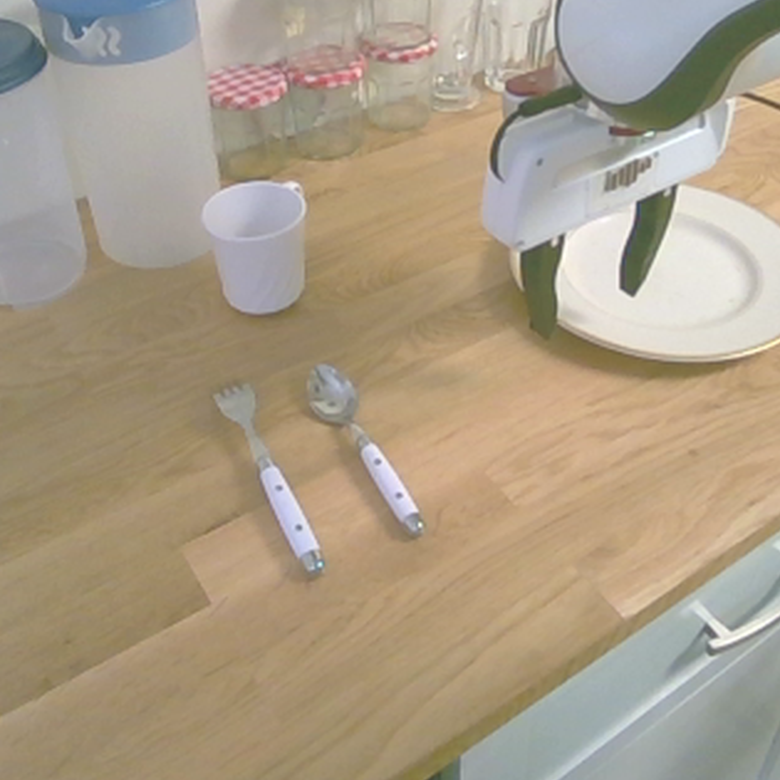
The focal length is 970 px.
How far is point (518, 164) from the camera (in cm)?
57.7
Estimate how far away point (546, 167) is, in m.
0.59
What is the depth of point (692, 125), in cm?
65.5
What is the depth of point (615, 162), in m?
0.62
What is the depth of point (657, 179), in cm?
65.9
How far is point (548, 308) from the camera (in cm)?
67.4
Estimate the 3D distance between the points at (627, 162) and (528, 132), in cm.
8.6
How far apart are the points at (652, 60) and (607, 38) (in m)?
0.02
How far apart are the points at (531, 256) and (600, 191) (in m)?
0.07
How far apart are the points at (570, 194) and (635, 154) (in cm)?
5.5
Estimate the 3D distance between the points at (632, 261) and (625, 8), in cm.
32.3
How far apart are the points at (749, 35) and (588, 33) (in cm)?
7.4
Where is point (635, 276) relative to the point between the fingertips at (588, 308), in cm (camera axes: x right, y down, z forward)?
3.6, -2.4, 0.5
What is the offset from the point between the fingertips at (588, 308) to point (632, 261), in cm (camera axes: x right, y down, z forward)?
3.4, -3.5, 0.2
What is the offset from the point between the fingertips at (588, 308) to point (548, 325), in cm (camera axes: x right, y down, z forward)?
-3.5, 1.1, -3.7
